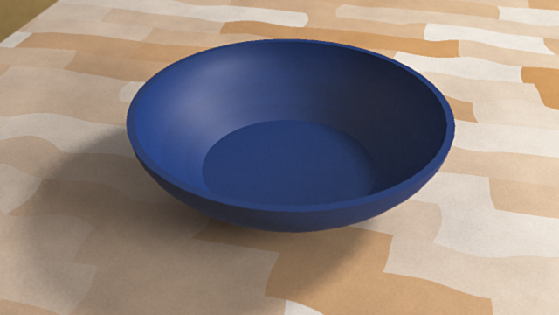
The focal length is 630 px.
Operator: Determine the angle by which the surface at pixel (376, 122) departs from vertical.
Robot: around 52°
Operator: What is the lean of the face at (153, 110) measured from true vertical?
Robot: around 29°
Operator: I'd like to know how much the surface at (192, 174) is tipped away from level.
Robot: around 34°
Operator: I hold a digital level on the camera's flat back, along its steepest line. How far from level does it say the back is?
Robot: around 55°
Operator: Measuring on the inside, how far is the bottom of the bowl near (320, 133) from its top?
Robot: around 3 cm
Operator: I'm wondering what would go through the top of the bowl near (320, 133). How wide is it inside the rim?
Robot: around 13 cm
